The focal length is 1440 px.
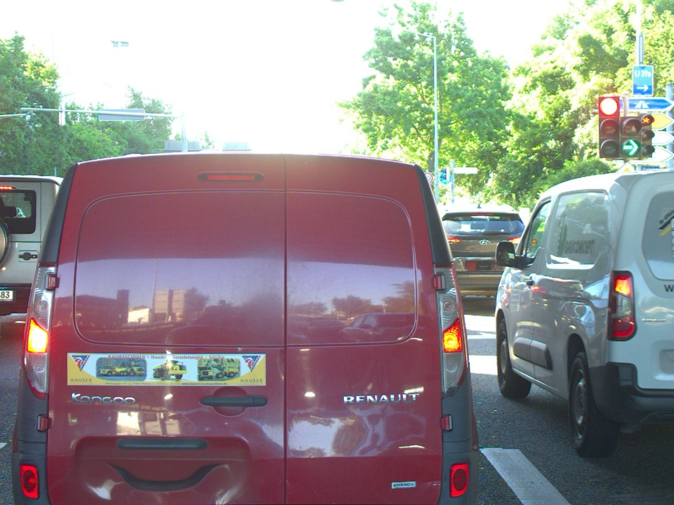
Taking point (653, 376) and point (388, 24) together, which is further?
point (388, 24)

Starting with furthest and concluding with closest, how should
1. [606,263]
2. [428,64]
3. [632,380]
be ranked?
[428,64]
[606,263]
[632,380]

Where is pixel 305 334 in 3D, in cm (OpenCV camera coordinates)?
(-11, 29, 506)

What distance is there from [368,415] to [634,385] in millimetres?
3567

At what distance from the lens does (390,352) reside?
513cm

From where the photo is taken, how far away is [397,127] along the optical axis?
73326 millimetres

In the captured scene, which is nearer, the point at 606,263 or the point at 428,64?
the point at 606,263

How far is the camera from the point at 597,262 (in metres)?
9.23

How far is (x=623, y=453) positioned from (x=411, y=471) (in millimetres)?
3835

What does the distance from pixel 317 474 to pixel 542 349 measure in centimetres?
572

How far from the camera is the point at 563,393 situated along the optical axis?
1009 centimetres

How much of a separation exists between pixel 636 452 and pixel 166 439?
14.1ft

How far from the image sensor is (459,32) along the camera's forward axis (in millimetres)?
72644

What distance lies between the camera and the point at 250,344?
5.05 meters

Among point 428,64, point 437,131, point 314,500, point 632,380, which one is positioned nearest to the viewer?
point 314,500

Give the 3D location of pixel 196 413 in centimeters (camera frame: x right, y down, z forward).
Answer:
(-49, 56, 504)

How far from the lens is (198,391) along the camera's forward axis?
200 inches

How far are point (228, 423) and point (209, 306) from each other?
419mm

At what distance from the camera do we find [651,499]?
798cm

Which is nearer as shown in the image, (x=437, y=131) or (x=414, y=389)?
(x=414, y=389)

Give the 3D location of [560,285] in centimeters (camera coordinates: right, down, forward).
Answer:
(156, 23, 1012)

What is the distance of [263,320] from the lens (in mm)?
5107

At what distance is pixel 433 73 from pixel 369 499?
2631 inches
